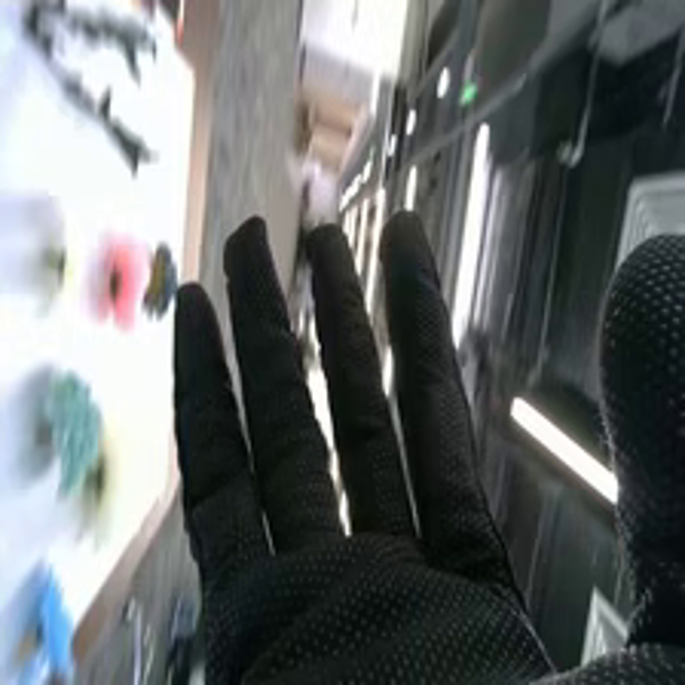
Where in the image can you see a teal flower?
[71, 432]

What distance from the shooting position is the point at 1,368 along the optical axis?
0.202 m

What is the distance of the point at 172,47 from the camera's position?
341 millimetres

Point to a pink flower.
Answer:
[120, 282]
